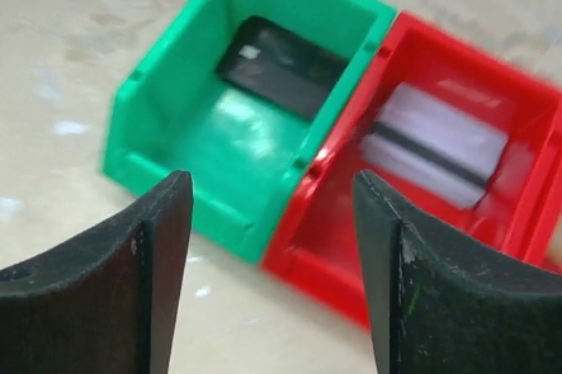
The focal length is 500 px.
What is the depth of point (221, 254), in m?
0.337
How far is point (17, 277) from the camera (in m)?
0.071
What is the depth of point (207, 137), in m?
0.366
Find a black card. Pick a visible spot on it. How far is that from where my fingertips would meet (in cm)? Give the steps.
Where the fingertips would meet: pixel (272, 181), depth ≈ 15.0 cm
Black card: pixel (272, 64), depth ≈ 37.9 cm
Ahead = object depth - fingertip depth = 37.9 - 15.0 = 22.9 cm
Right of the fingertips ≈ -0.2 cm
Down from the fingertips ≈ -6.5 cm
Distance = sqrt(ahead^2 + right^2 + down^2) = sqrt(22.9^2 + (-0.2)^2 + (-6.5)^2) = 23.8 cm
